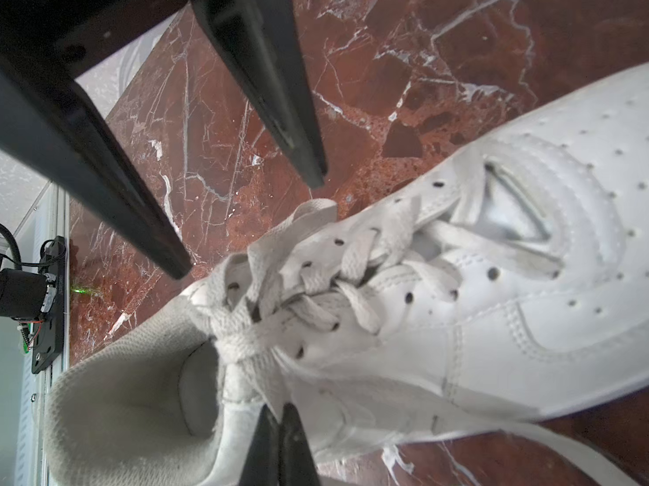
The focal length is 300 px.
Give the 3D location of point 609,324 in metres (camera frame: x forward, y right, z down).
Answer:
(0.103, 0.082, 0.023)

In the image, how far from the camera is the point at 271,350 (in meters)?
0.09

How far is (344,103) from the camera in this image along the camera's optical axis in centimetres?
23.7

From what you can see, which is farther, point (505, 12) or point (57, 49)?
point (505, 12)

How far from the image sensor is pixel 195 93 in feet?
1.16

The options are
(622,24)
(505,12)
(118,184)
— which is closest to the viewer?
(118,184)

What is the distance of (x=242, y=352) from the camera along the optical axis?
3.22 inches

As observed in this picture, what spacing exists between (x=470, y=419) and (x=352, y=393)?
43 mm

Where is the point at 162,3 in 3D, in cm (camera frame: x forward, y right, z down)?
(9.3, -5.5, -7.5)

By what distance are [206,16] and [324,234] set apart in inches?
3.09

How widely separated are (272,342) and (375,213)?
0.06 meters

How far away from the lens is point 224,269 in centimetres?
10.0

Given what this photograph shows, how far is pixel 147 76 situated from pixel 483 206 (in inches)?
20.96

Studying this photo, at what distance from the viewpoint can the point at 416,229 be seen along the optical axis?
10.3cm

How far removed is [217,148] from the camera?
300 millimetres

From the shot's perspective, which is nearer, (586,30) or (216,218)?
(586,30)

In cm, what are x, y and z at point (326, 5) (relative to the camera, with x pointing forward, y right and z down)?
(27.9, -0.1, -20.3)

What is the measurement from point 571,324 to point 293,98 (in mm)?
103

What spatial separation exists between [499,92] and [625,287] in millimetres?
126

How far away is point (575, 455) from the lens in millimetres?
131

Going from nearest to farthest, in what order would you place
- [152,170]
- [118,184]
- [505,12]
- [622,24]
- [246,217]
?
[118,184] → [622,24] → [505,12] → [246,217] → [152,170]

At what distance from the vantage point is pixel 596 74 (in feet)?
0.56

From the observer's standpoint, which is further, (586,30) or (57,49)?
(586,30)
